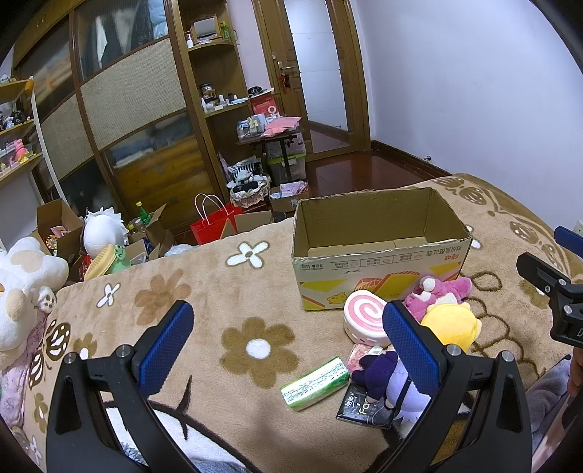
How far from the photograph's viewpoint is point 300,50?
4.733 ft

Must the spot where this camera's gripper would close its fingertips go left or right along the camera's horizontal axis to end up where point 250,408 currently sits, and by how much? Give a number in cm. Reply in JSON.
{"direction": "left", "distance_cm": 4.8}

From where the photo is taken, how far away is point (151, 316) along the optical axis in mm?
360

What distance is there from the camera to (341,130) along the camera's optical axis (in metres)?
1.988

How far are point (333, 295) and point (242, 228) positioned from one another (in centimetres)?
72.8

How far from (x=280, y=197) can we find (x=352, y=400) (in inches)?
47.06

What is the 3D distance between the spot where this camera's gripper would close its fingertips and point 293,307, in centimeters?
22.2

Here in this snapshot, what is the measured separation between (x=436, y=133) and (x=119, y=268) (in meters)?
2.023

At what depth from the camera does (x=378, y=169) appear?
5.746ft

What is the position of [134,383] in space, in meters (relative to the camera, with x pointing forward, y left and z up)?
(0.047, 0.049, -0.046)

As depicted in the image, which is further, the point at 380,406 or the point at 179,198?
the point at 179,198

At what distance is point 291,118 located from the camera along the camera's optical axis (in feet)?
3.759

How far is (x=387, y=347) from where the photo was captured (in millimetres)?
248

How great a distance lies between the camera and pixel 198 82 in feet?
3.635

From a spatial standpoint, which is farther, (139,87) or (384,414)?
(139,87)

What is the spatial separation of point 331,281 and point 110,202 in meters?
1.662

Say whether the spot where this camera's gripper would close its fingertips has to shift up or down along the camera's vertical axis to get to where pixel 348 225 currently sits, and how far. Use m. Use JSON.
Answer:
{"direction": "up", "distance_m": 0.058}

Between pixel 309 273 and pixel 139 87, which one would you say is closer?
pixel 309 273

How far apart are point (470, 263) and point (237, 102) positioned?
4.459 feet

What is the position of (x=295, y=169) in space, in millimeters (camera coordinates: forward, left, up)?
(1624, -49, 509)

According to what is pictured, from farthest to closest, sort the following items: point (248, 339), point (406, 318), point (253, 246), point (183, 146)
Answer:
point (183, 146)
point (253, 246)
point (248, 339)
point (406, 318)

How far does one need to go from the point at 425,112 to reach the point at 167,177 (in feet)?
6.223

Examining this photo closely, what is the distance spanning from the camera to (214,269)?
441 mm

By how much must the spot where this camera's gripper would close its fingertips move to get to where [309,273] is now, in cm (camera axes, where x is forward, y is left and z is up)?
(14.0, -2.5, -0.8)

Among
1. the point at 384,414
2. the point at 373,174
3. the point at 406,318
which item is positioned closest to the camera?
the point at 406,318

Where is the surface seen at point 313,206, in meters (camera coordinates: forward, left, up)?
(0.372, -0.042, 0.052)

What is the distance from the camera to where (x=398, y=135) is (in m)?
1.708
